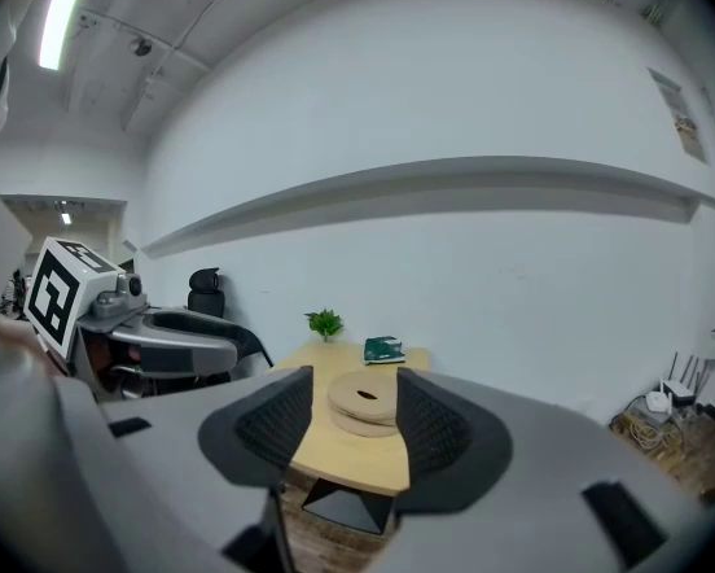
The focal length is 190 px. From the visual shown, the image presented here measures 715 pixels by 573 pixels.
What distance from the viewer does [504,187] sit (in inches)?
25.24

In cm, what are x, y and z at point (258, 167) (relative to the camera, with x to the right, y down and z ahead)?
(-51.0, -60.8, 83.5)

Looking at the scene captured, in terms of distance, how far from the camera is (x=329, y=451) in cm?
38.6

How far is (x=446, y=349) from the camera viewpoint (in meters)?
0.82

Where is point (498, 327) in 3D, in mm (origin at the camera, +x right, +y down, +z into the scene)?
(598, 180, 733)

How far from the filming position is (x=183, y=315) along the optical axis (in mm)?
167

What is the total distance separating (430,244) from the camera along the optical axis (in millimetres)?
784

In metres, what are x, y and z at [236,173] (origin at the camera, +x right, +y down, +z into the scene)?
(-0.689, -0.640, 0.894)

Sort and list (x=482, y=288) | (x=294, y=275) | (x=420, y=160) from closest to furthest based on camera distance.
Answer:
(x=420, y=160), (x=482, y=288), (x=294, y=275)

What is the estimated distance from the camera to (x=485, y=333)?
0.76 metres

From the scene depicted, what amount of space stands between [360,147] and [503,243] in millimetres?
689

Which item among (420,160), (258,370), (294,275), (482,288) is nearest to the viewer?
(420,160)

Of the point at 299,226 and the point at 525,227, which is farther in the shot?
the point at 299,226

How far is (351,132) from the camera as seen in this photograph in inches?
25.99

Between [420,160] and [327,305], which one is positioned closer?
[420,160]

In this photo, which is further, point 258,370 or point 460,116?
point 258,370

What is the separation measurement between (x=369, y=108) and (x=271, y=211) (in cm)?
75.7

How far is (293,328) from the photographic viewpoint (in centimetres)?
109.2

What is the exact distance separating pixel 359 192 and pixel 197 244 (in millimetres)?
1483

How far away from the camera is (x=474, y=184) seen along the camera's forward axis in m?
0.68

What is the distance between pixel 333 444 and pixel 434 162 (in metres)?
0.92

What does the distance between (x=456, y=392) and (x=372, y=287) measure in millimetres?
830

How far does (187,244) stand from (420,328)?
2033 millimetres
